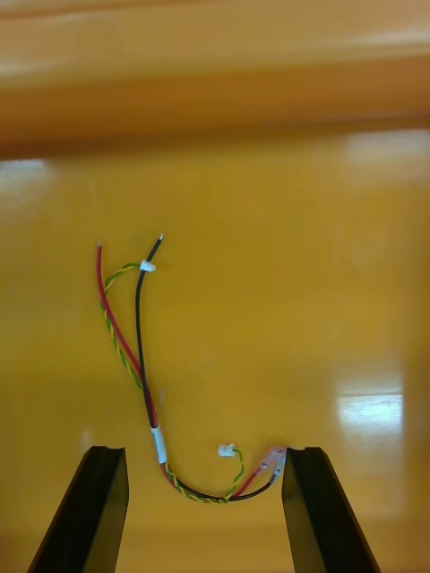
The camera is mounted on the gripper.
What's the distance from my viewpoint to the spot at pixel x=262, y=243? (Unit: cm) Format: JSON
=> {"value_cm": 16.3}
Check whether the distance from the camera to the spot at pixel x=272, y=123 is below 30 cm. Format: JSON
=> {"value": true}
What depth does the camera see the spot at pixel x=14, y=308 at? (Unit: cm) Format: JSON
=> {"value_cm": 17.4}
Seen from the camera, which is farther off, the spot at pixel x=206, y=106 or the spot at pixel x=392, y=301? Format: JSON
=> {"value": "spot at pixel x=392, y=301"}
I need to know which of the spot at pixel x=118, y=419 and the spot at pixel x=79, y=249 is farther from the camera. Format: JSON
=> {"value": "spot at pixel x=118, y=419"}
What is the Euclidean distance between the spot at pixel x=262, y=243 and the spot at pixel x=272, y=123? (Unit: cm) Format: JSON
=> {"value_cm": 5.1}
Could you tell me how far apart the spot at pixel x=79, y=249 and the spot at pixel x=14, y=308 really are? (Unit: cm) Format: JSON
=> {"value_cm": 4.7}
